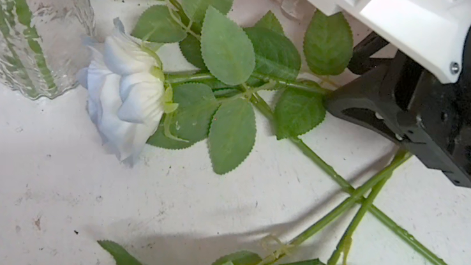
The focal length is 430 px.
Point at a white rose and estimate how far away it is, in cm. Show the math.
Pixel: (126, 83)
Opposite edges: (91, 60), (157, 126)
Apparent size = √((157 - 91)² + (126 - 60)²) = 93 px
Real size ≈ 5.3 cm
Depth = focal length · real size / apparent size = 430 · 5.3 / 93 = 24.5 cm
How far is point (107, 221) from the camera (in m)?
0.27
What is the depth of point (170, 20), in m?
0.31
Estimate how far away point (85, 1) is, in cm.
27.9
